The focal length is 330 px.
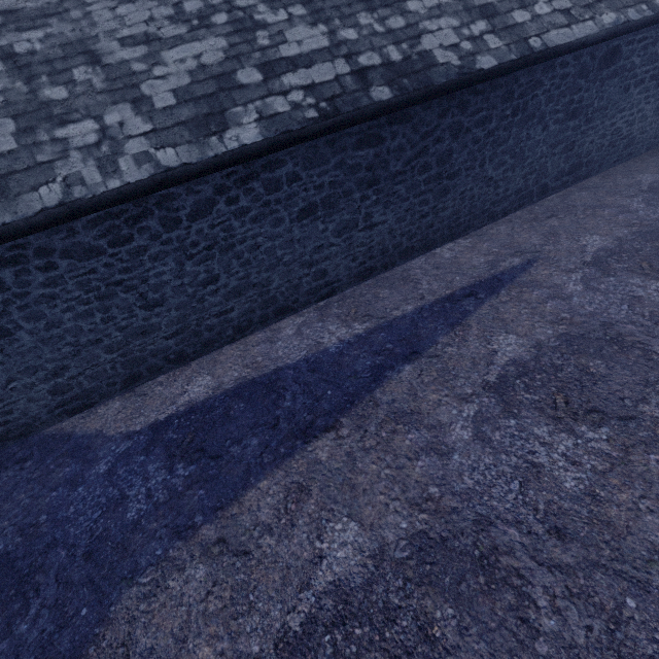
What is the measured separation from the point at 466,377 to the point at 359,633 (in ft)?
9.59

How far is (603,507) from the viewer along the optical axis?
2.93 metres

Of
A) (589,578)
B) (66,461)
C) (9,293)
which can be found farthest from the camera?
(66,461)

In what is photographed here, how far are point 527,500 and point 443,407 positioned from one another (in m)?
1.25

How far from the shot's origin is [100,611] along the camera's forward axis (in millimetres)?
3156

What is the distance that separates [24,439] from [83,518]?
239 centimetres

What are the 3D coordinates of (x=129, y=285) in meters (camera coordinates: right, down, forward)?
(-2.94, -0.64, 4.83)

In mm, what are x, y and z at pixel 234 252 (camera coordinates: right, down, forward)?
(-1521, -1225, 5262)

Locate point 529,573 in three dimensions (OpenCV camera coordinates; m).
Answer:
(1.64, 1.99, 2.69)

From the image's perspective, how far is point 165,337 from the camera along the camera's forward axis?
545cm

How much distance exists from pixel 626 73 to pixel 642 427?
8.01m

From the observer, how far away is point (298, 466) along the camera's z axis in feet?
12.7

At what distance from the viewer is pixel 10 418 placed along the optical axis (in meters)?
5.03

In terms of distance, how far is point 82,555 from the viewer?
11.8ft

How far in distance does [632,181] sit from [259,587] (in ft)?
34.3

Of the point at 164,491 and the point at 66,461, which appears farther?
the point at 66,461

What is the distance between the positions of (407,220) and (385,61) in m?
2.51

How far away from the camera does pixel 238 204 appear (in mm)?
4934

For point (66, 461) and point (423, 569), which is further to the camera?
point (66, 461)

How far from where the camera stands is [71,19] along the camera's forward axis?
15.2 feet

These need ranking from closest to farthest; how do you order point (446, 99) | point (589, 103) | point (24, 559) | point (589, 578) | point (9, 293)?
point (589, 578), point (24, 559), point (9, 293), point (446, 99), point (589, 103)

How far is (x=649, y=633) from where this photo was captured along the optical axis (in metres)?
2.31

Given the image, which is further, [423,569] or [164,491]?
[164,491]
